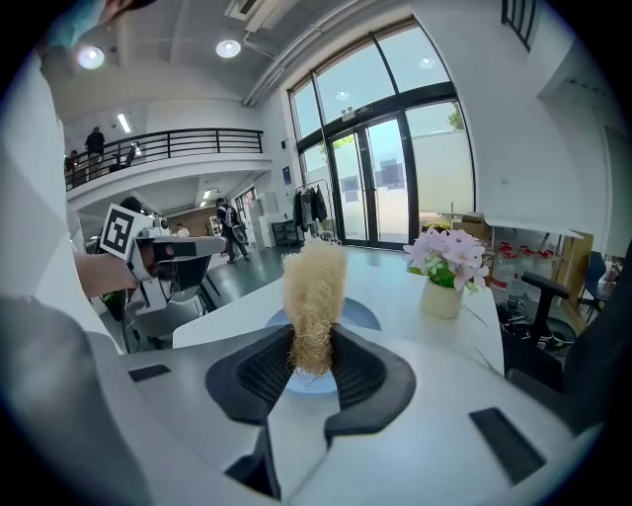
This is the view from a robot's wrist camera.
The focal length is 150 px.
Q1. Could you estimate how far pixel (342, 207) is from the camera?
Options: 5.03 meters | 7.94 meters | 3.19 meters
A1. 3.19 meters

Q2. Pixel (347, 169) and pixel (228, 142): how much farther off is the second one?
Options: 0.23 meters | 0.46 meters
A2. 0.46 meters

Q3. How far back from the lens is pixel (251, 175)?
Options: 4.78 meters | 2.78 meters | 8.22 meters | 14.13 meters
A3. 4.78 meters

Q4. Find the real distance, not the image one, between pixel (342, 207) and pixel (400, 248).
Options: 0.33 meters | 1.49 meters | 0.55 meters | 0.91 meters
A4. 1.49 meters

Q5. Let me know the depth of pixel (200, 186).
Options: 4.01 meters | 6.60 meters
A5. 4.01 meters

